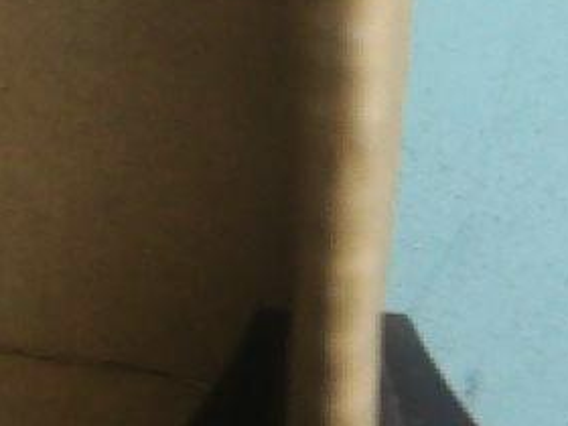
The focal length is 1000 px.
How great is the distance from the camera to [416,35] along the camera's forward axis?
36.9 cm

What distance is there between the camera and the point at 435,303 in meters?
0.36

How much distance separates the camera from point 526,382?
1.176ft

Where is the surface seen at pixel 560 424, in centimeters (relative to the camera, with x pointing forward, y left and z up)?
(35.8, -9.7, -7.4)

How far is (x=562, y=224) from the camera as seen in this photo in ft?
1.21

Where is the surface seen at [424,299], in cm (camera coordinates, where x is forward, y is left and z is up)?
(35.8, -5.0, -3.0)

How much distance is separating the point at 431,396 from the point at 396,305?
0.853 ft

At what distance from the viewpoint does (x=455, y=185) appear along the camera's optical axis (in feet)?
1.20

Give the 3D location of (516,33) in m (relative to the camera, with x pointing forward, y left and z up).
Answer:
(0.375, -0.088, 0.068)

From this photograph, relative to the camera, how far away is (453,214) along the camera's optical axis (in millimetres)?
363

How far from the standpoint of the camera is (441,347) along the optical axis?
1.169ft

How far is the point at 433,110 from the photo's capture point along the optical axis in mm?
367

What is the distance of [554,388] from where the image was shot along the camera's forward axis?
1.180 ft
